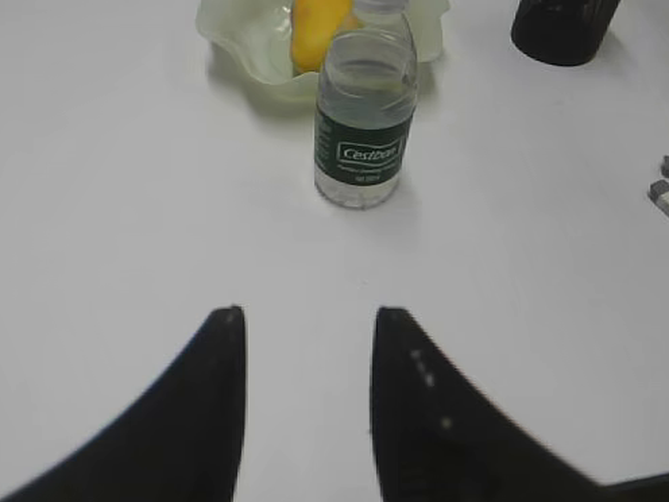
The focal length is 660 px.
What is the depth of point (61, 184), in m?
0.472
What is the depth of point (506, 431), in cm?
7.9
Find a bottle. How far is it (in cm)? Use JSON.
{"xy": [366, 101], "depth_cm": 39.8}
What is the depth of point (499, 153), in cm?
51.1
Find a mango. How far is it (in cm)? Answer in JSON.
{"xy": [324, 0], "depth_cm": 54.7}
